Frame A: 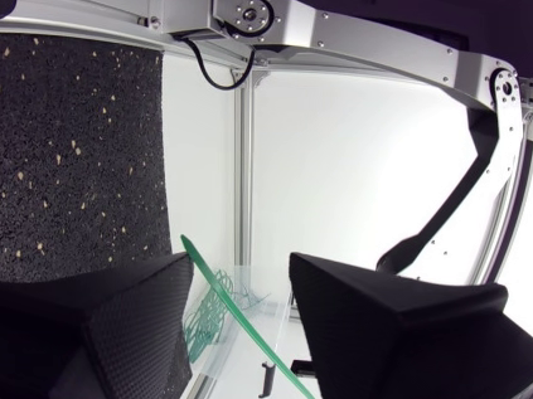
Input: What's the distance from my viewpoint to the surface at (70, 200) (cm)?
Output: 19.8
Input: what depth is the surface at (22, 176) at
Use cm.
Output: 14.6
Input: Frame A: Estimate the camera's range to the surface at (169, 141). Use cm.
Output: 37.8
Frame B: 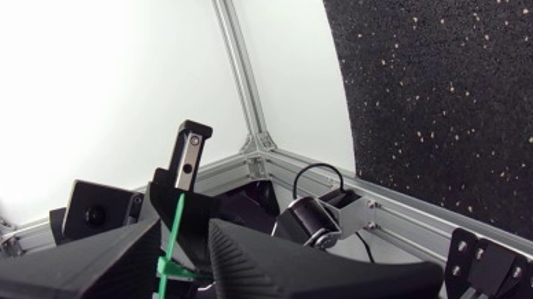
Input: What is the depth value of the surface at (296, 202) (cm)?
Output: 47.4
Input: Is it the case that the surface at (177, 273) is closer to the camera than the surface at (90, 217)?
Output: Yes.
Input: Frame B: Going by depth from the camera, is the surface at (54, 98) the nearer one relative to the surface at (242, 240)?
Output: No.
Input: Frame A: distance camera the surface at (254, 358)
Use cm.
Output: 44.6
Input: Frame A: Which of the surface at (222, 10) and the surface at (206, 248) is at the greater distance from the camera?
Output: surface at (206, 248)
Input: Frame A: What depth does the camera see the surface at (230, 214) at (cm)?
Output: 71.5
